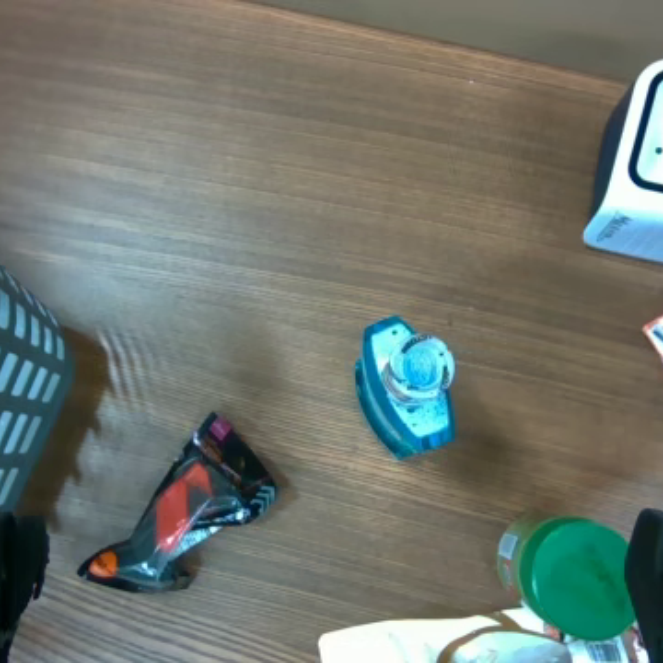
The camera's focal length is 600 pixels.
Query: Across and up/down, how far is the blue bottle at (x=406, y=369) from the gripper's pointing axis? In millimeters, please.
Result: right: 35, then down: 65
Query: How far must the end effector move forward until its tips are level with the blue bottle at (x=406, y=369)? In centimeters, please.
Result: 17.1
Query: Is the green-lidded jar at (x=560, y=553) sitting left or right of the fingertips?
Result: right
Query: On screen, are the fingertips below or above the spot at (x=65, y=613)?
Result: above
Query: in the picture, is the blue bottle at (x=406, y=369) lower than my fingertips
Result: no
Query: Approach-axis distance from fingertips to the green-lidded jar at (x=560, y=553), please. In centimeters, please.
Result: 18.2
